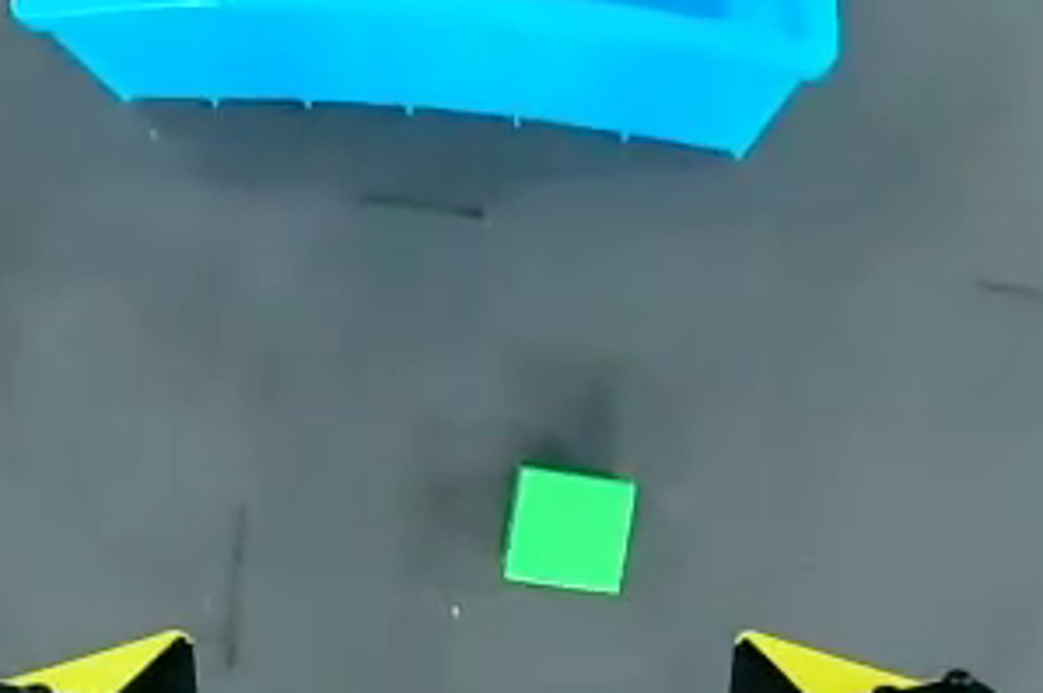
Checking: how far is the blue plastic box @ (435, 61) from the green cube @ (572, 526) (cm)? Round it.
Around 13cm, point to point.
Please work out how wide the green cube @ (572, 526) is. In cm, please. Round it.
3cm, roughly.
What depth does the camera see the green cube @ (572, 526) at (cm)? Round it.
It's roughly 18cm from the lens.
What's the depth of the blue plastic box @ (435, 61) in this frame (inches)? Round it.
About 7in.
